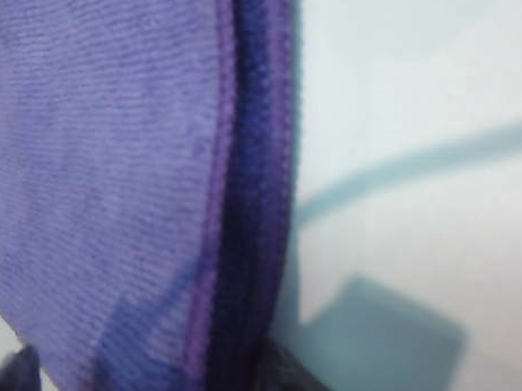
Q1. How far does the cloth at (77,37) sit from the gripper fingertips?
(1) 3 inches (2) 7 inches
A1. (1) 3 inches

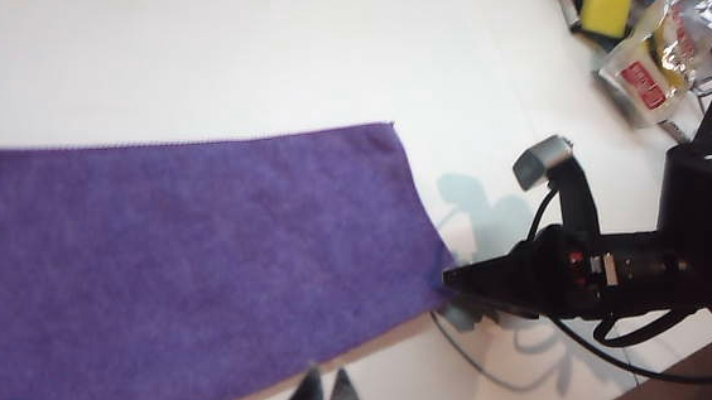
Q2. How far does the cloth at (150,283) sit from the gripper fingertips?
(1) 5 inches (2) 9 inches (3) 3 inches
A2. (2) 9 inches

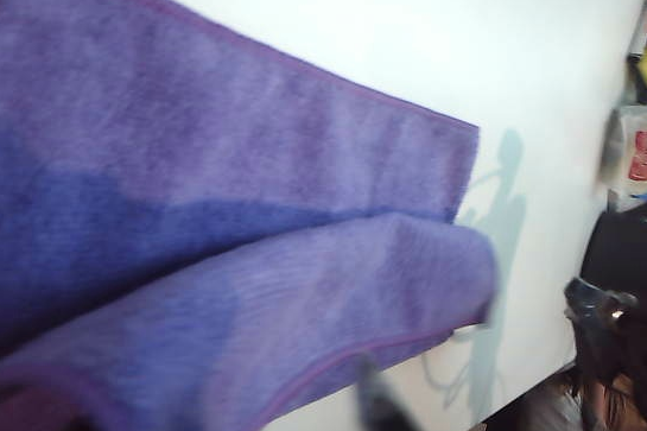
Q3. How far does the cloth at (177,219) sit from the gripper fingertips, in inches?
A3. 3 inches

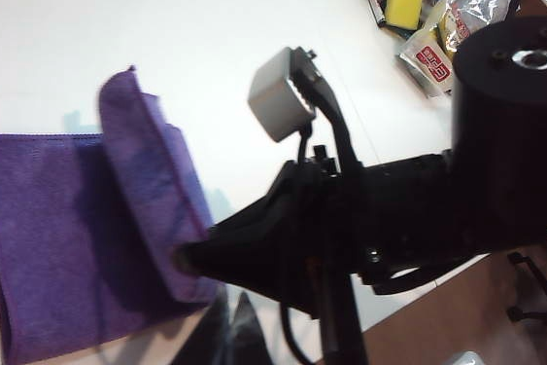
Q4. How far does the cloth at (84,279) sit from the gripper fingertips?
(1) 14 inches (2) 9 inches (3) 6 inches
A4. (2) 9 inches

